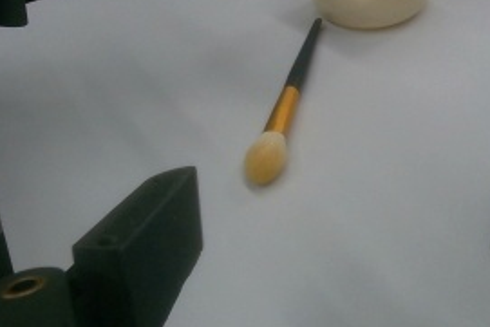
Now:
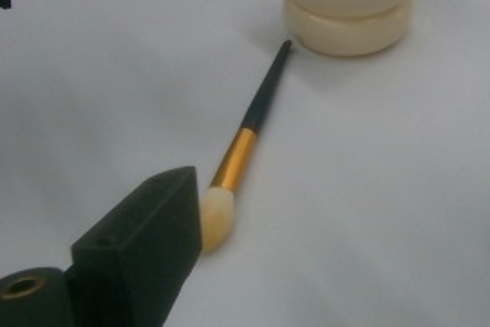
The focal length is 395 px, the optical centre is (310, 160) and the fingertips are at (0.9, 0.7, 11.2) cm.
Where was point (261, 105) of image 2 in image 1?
[301, 67]
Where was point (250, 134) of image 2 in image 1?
[293, 90]
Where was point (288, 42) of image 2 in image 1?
[318, 20]
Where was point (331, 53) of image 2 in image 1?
[357, 26]
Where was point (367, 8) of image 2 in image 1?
out of view
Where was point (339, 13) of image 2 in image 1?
out of view
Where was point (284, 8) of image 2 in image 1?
out of view
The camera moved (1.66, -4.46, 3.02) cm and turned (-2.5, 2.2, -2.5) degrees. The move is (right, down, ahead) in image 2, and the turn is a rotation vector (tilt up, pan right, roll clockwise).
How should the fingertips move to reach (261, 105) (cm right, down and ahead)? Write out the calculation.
Same point in image 1: (301, 67)
Lens distortion: small
With the camera's turn undone = (301, 67) rotated by (2.5, -2.2, 2.5) degrees = (290, 48)
Shift in y = 48 - 105 = -57 px
Pixels from centre = 48 - 160 = -112 px
Depth = (focal length × move down - pixels from centre × move ahead) / shift = (395 × (-4.46) - (-112) × 3.02) / (-57) = (-1761.7 - (-338.24)) / (-57) = -1423.46 / (-57) = 25.0 cm
Right of the camera = (x - centre x) × depth / focal length = (261 - 310) × 25.0 / 395 = -3.1 cm
Down from the camera = (y - centre y) × depth / focal length = (105 - 160) × 25.0 / 395 = -3.5 cm
From the fingertips = (right, down, depth) - fingertips = (-3.1, -3.5, 25.0) - (0.9, 0.7, 11.2) = (-4.0, -4.2, 13.8) cm
Would closing now pinch that exact spot? no
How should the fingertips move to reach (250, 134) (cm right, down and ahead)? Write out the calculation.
Same point in image 1: (293, 90)
Lens distortion: small
With the camera's turn undone = (293, 90) rotated by (2.5, -2.2, 2.5) degrees = (281, 71)
Shift in y = 71 - 134 = -63 px
Pixels from centre = 71 - 160 = -89 px
Depth = (focal length × move down - pixels from centre × move ahead) / shift = (395 × (-4.46) - (-89) × 3.02) / (-63) = (-1761.7 - (-268.78)) / (-63) = -1492.92 / (-63) = 23.7 cm
Right of the camera = (x - centre x) × depth / focal length = (250 - 310) × 23.7 / 395 = -3.6 cm
Down from the camera = (y - centre y) × depth / focal length = (134 - 160) × 23.7 / 395 = -1.6 cm
From the fingertips = (right, down, depth) - fingertips = (-3.6, -1.6, 23.7) - (0.9, 0.7, 11.2) = (-4.5, -2.3, 12.5) cm
Would closing now pinch that exact spot? no
